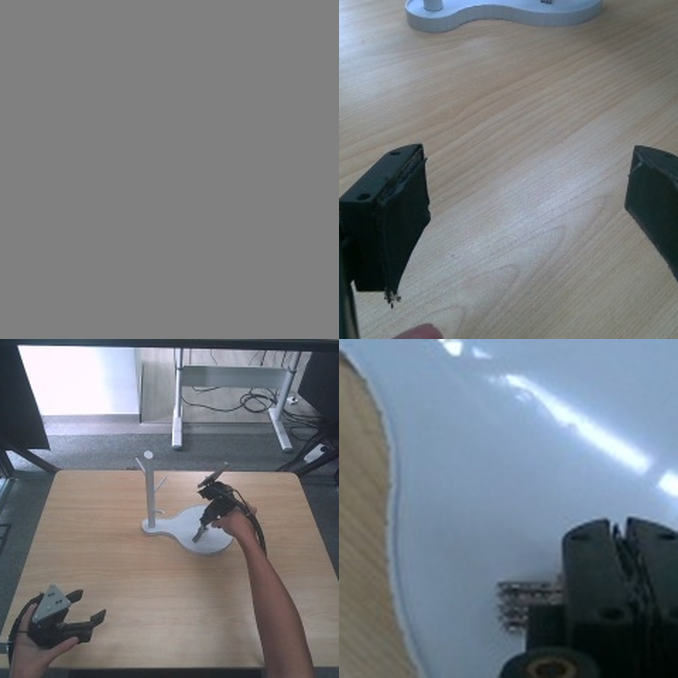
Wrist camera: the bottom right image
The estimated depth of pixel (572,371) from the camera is 6.6 inches.
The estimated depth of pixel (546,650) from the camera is 3.0 inches.
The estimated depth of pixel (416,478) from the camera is 6.7 inches.
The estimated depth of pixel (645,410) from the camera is 6.4 inches.
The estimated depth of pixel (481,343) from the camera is 6.8 inches.
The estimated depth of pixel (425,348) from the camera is 6.9 inches.
